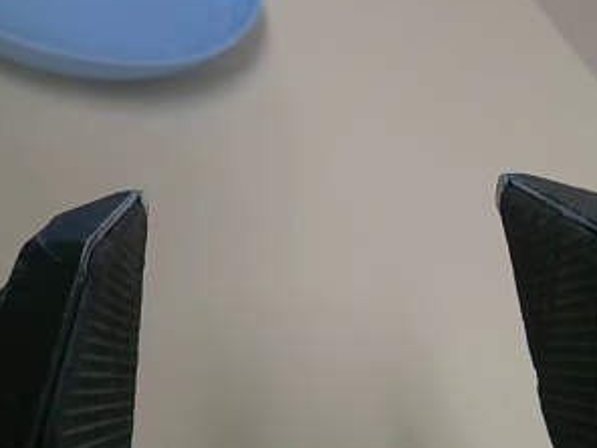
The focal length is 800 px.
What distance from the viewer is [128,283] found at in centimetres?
8.8

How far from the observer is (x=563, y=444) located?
3.43 inches

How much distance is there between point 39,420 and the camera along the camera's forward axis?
0.061 m

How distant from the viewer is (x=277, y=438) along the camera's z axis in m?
0.245

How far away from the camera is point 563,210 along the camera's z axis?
86 millimetres

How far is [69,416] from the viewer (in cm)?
6.5

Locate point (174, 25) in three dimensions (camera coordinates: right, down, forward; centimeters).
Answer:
(-5.6, -8.9, 35.0)

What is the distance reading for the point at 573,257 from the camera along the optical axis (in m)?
0.083

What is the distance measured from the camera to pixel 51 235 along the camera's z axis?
0.079 meters

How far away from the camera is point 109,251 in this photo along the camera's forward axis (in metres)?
0.080
